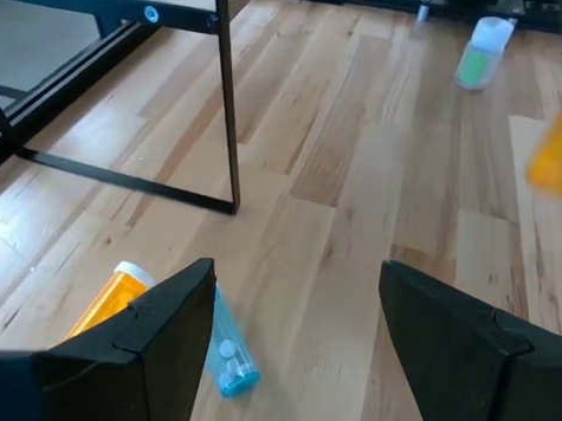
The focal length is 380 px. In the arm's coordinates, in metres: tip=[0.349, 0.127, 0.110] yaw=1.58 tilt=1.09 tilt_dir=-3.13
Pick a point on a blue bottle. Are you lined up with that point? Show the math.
Blue bottle: at (230, 363)
Going straight down, the gripper lands at: (292, 403)
Error right in the image ≈ -0.032 m
Error up in the image ≈ 0.016 m
Image right, in the arm's axes = (cos(yaw), sin(yaw)) = (cos(1.58), sin(1.58)) = (-0.009, 1.000)
Image up, in the arm's axes = (-sin(yaw), cos(yaw)) = (-1.000, -0.009)
Move = error right · image right + error up · image up = -0.032 · (-0.009, 1.000) + 0.016 · (-1.000, -0.009) = (-0.016, -0.032) m
Goal = tip + move = (0.349, 0.127) + (-0.016, -0.032) = (0.333, 0.095) m
Distance to move = √((-0.016)² + (-0.032)²) = 0.036 m
Lined up (within 0.02 m)? 0.036 ≥ 0.02, so no
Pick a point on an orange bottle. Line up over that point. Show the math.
Orange bottle: at (130, 283)
Going straight down, the gripper lands at: (292, 403)
Error right in the image ≈ -0.093 m
Error up in the image ≈ 0.061 m
Image right, in the arm's axes = (cos(yaw), sin(yaw)) = (cos(1.58), sin(1.58)) = (-0.009, 1.000)
Image up, in the arm's axes = (-sin(yaw), cos(yaw)) = (-1.000, -0.009)
Move = error right · image right + error up · image up = -0.093 · (-0.009, 1.000) + 0.061 · (-1.000, -0.009) = (-0.060, -0.094) m
Goal = tip + move = (0.349, 0.127) + (-0.060, -0.094) = (0.289, 0.033) m
Distance to move = √((-0.060)² + (-0.094)²) = 0.112 m
Lined up already (within 0.02 m)? 0.112 ≥ 0.02, so no
